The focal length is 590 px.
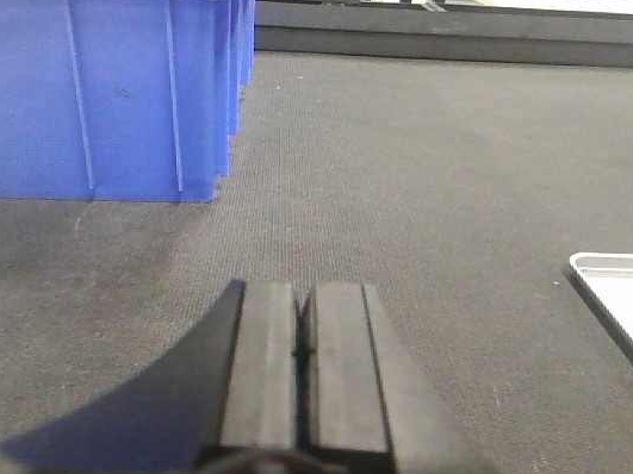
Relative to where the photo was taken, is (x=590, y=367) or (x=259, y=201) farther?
(x=259, y=201)

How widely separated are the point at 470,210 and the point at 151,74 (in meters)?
0.271

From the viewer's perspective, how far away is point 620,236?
0.468 m

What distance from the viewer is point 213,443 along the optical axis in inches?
2.65

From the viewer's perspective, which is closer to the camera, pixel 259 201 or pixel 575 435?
pixel 575 435

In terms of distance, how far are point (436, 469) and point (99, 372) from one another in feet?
0.844

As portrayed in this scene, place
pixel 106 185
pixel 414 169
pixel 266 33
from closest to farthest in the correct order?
pixel 106 185, pixel 414 169, pixel 266 33

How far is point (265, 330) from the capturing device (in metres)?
0.096

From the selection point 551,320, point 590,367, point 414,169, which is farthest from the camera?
point 414,169

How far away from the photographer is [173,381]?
79mm

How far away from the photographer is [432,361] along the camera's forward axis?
0.319m

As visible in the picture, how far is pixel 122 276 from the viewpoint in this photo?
363 millimetres

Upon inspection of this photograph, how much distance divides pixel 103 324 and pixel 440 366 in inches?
7.20

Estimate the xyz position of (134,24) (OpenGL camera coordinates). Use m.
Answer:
(-0.119, 0.139, -0.372)

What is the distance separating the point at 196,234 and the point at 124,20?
0.151 meters

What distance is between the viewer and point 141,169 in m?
0.437

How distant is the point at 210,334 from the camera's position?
9.4 cm

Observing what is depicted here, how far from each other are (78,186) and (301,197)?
0.175 metres

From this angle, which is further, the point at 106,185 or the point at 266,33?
the point at 266,33

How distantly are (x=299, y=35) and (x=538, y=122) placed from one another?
0.431m

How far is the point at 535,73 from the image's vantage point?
0.938 metres

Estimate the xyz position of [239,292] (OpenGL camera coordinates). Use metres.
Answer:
(-0.014, -0.010, -0.108)

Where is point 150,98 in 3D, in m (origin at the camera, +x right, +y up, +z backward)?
(-0.117, 0.098, -0.405)
